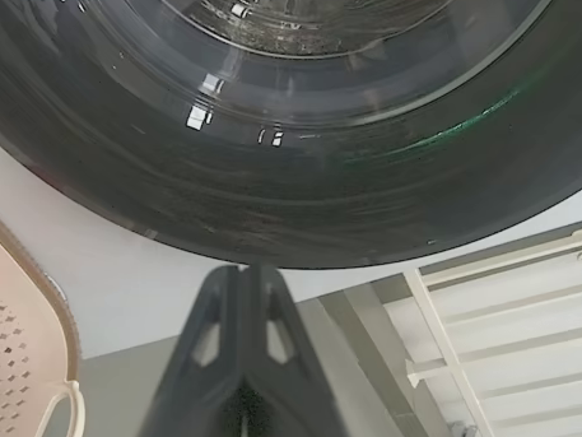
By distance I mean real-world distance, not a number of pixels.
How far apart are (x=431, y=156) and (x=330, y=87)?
0.078 m

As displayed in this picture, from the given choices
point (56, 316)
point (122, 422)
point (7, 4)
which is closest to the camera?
point (7, 4)

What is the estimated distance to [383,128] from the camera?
38.8cm

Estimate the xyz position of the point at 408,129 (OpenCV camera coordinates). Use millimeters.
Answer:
(72, -55, 386)

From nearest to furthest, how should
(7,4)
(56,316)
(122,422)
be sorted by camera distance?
1. (7,4)
2. (56,316)
3. (122,422)

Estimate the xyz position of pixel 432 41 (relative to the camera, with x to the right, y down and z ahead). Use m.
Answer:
(0.086, -0.108, 0.377)

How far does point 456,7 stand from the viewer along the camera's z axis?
362mm

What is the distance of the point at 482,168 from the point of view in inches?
15.22

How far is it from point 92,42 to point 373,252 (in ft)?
0.743

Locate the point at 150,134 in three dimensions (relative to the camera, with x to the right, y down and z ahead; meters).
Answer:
(-0.089, -0.053, 0.384)

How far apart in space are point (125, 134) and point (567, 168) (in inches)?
10.57

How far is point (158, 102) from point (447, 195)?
192mm

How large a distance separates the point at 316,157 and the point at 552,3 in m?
0.160

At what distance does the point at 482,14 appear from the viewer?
1.176ft

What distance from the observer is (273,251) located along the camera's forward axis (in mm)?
425

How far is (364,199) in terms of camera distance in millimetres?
404

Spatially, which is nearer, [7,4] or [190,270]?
[7,4]

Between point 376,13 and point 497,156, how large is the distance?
0.114 metres

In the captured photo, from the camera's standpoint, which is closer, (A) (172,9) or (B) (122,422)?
(A) (172,9)

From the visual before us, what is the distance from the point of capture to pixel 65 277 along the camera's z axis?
0.507 m

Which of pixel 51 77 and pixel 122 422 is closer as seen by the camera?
pixel 51 77

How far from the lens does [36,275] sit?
48.4 cm

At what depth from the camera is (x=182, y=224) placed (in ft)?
1.352
